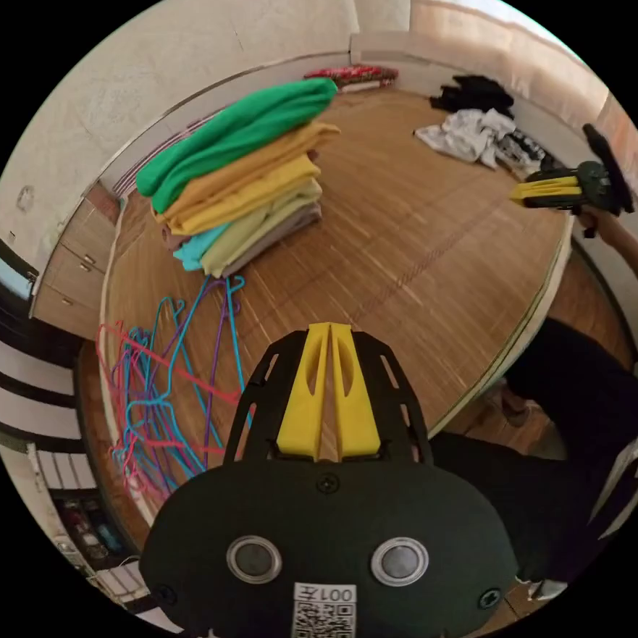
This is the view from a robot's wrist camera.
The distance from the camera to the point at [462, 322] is 24 cm.
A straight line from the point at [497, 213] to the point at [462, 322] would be 30 cm long.
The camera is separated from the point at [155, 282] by 44 cm.
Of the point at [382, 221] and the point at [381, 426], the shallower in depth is the point at [381, 426].
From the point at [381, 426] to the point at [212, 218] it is 30 cm.
